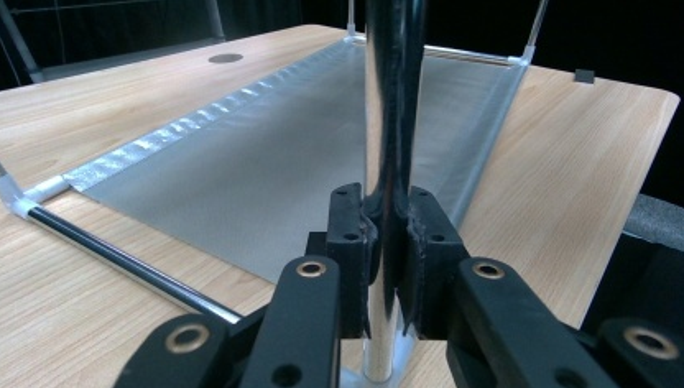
Q: What's the camera's distance to the spot at 285,198?
a) 25.0 cm
b) 11.8 cm
c) 52.8 cm
d) 5.6 cm
A: a
Q: depth check: the spot at 288,286 vs the spot at 515,178, which is farther
a) the spot at 515,178
b) the spot at 288,286
A: a
Q: How much further from the camera does the spot at 490,94 appear to be than the spot at 254,173?
a) 8.4 cm
b) 12.5 cm
A: b
Q: How far is the spot at 214,163 from me, looking through this camera?
a) 18.2 cm
b) 11.5 cm
c) 28.9 cm
A: c
Q: How far does the spot at 125,201 lie from the point of view of this shot?
a) 12.0 cm
b) 25.0 cm
c) 108.3 cm
d) 52.0 cm
A: b
